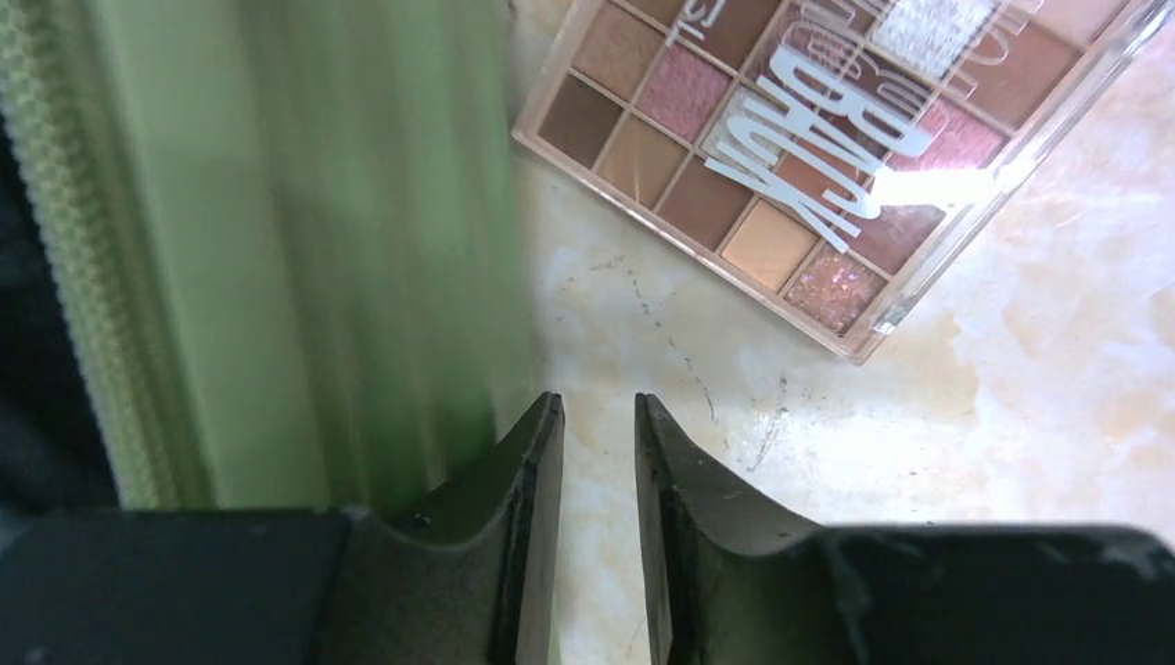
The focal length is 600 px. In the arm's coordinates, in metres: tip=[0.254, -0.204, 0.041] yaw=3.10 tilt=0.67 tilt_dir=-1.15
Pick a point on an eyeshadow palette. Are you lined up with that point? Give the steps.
Eyeshadow palette: at (814, 135)
Going straight down, the gripper lands at: (631, 371)
Gap right in the image ≈ 0.044 m
Gap up in the image ≈ 0.066 m
Image right, in the arm's axes = (cos(yaw), sin(yaw)) = (cos(3.10), sin(3.10)) = (-0.999, 0.042)
Image up, in the arm's axes = (-sin(yaw), cos(yaw)) = (-0.042, -0.999)
Move = gap right × image right + gap up × image up = 0.044 × (-0.999, 0.042) + 0.066 × (-0.042, -0.999) = (-0.047, -0.064) m
Goal = tip + move = (0.254, -0.204) + (-0.047, -0.064) = (0.207, -0.268) m
Length of the move = √((-0.047)² + (-0.064)²) = 0.079 m
Lined up (within 0.02 m)? 0.079 ≥ 0.02, so no
